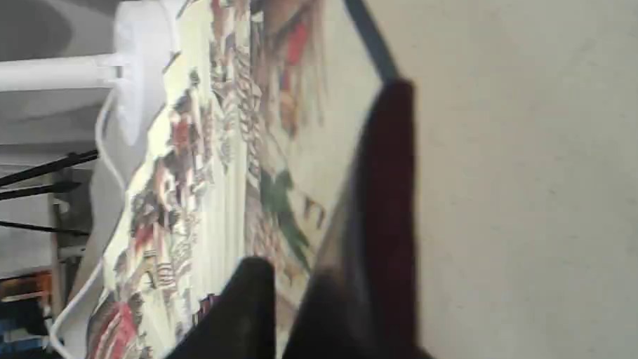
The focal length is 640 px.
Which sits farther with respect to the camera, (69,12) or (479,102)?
(69,12)

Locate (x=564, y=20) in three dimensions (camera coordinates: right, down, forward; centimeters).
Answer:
(6.7, -4.4, 17.6)

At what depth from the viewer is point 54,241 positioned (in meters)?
2.844

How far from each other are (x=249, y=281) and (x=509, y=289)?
0.128 m

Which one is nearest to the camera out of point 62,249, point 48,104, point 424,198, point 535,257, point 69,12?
point 535,257

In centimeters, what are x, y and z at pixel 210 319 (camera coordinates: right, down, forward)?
(-1.5, 2.0, 9.0)

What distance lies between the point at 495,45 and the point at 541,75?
2.4 centimetres

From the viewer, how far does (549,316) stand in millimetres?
192

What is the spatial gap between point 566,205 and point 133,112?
499mm

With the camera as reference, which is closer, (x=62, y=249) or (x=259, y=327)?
(x=259, y=327)

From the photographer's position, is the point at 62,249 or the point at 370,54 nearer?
the point at 370,54

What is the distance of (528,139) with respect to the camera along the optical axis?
7.56 inches

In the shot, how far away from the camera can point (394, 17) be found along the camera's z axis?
0.839ft

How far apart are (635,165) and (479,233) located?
2.68 inches

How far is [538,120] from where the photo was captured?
0.614ft

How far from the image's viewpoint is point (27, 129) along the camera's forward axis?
243.9 cm

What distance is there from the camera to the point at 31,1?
6.302ft

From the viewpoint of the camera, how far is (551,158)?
0.602ft

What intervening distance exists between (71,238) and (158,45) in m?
2.447

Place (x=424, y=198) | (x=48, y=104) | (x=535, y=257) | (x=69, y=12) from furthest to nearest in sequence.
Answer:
(x=48, y=104), (x=69, y=12), (x=424, y=198), (x=535, y=257)

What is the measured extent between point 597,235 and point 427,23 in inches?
4.07

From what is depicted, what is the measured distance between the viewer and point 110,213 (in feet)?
3.269

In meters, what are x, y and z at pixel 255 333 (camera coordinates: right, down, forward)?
(-0.009, 0.021, 0.088)
